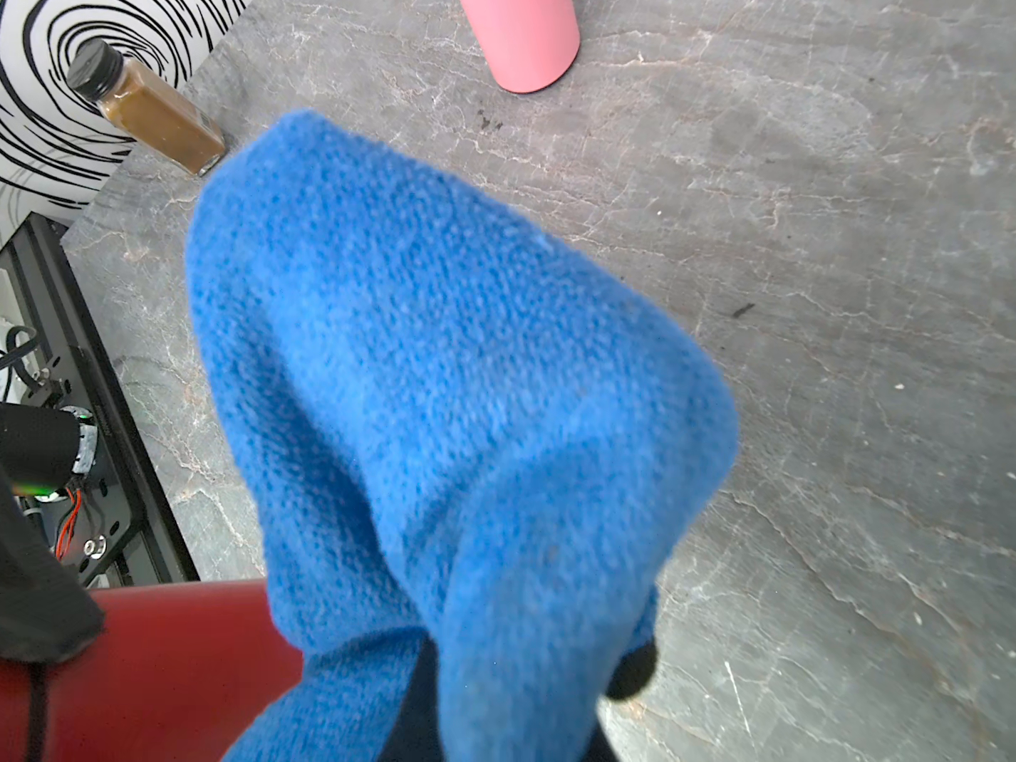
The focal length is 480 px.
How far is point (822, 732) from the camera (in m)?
0.19
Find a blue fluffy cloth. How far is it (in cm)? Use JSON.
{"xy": [476, 416], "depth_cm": 6.0}
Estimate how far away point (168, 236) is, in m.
0.44
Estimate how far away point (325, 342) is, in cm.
6.8
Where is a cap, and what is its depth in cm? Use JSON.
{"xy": [96, 65], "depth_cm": 35.4}
